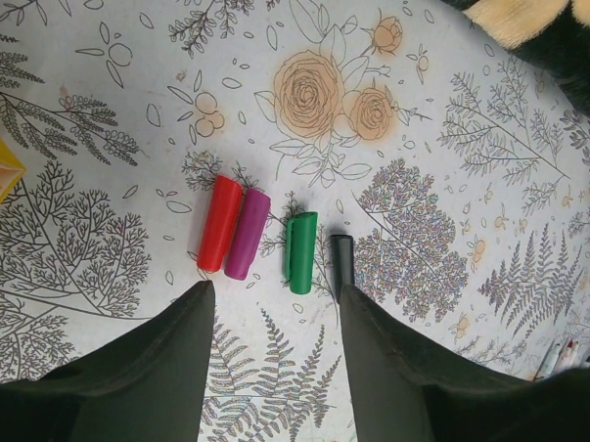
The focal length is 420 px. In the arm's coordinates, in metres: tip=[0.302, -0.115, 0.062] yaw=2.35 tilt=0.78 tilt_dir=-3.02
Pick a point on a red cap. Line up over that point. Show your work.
Red cap: at (227, 193)
Going straight down, the gripper lands at: (227, 256)
Offset right in the picture ≈ 0.000 m
Offset up in the picture ≈ 0.028 m
Picture right, in the arm's axes = (cos(yaw), sin(yaw)) = (cos(2.35), sin(2.35)) = (-0.703, 0.711)
Picture up, in the arm's axes = (-sin(yaw), cos(yaw)) = (-0.711, -0.703)
Move = offset right · picture right + offset up · picture up = 0.000 · (-0.703, 0.711) + 0.028 · (-0.711, -0.703) = (-0.020, -0.020) m
Target = tip + move = (0.302, -0.115) + (-0.020, -0.020) = (0.282, -0.135) m
Distance to move = √((-0.020)² + (-0.020)²) = 0.028 m
Lined up to begin with (within 0.02 m)? 0.028 ≥ 0.02, so no
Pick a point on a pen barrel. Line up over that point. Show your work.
Pen barrel: at (342, 258)
Going straight down, the gripper lands at: (227, 256)
Offset right in the picture ≈ 0.065 m
Offset up in the picture ≈ -0.012 m
Picture right, in the arm's axes = (cos(yaw), sin(yaw)) = (cos(2.35), sin(2.35)) = (-0.703, 0.711)
Picture up, in the arm's axes = (-sin(yaw), cos(yaw)) = (-0.711, -0.703)
Move = offset right · picture right + offset up · picture up = 0.065 · (-0.703, 0.711) + (-0.012) · (-0.711, -0.703) = (-0.037, 0.055) m
Target = tip + move = (0.302, -0.115) + (-0.037, 0.055) = (0.265, -0.060) m
Distance to move = √((-0.037)² + 0.055²) = 0.066 m
Lined up to begin with (within 0.02 m)? 0.066 ≥ 0.02, so no
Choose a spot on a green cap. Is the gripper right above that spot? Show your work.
Green cap: at (302, 224)
Going straight down, the gripper lands at: (227, 256)
Offset right in the picture ≈ 0.039 m
Offset up in the picture ≈ 0.009 m
Picture right, in the arm's axes = (cos(yaw), sin(yaw)) = (cos(2.35), sin(2.35)) = (-0.703, 0.711)
Picture up, in the arm's axes = (-sin(yaw), cos(yaw)) = (-0.711, -0.703)
Move = offset right · picture right + offset up · picture up = 0.039 · (-0.703, 0.711) + 0.009 · (-0.711, -0.703) = (-0.034, 0.021) m
Target = tip + move = (0.302, -0.115) + (-0.034, 0.021) = (0.268, -0.094) m
Distance to move = √((-0.034)² + 0.021²) = 0.040 m
Lined up (within 0.02 m)? 0.040 ≥ 0.02, so no
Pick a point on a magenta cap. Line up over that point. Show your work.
Magenta cap: at (256, 200)
Going straight down, the gripper lands at: (227, 256)
Offset right in the picture ≈ 0.015 m
Offset up in the picture ≈ 0.023 m
Picture right, in the arm's axes = (cos(yaw), sin(yaw)) = (cos(2.35), sin(2.35)) = (-0.703, 0.711)
Picture up, in the arm's axes = (-sin(yaw), cos(yaw)) = (-0.711, -0.703)
Move = offset right · picture right + offset up · picture up = 0.015 · (-0.703, 0.711) + 0.023 · (-0.711, -0.703) = (-0.027, -0.006) m
Target = tip + move = (0.302, -0.115) + (-0.027, -0.006) = (0.275, -0.121) m
Distance to move = √((-0.027)² + (-0.006)²) = 0.028 m
Lined up to begin with (within 0.02 m)? 0.028 ≥ 0.02, so no
